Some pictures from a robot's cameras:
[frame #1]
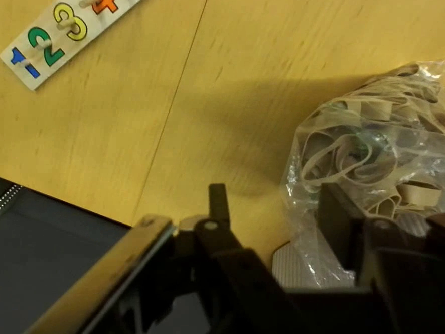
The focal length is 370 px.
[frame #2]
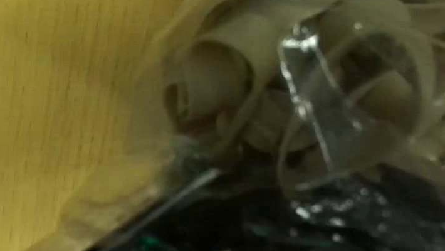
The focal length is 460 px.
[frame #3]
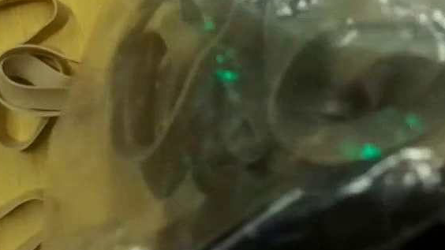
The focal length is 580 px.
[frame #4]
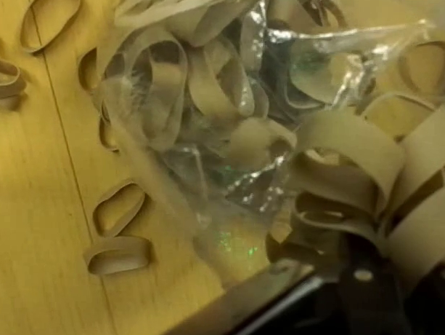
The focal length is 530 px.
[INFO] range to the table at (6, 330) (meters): 0.45
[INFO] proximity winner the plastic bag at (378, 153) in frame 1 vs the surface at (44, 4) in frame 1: plastic bag at (378, 153) in frame 1
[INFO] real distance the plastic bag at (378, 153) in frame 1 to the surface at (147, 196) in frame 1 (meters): 0.34
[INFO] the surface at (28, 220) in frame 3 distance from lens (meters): 0.31
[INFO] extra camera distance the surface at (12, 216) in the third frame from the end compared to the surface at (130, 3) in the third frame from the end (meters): 0.08
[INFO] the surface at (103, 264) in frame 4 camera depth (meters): 0.43
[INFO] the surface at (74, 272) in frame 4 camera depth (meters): 0.44
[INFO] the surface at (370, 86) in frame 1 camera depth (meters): 0.35
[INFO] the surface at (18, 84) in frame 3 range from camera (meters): 0.29
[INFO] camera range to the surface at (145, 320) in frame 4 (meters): 0.46
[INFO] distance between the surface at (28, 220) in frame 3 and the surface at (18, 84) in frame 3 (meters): 0.07
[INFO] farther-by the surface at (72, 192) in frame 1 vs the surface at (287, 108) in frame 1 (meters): 0.11
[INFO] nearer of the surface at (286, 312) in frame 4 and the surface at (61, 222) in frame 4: surface at (286, 312) in frame 4
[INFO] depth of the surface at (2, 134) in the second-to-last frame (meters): 0.30
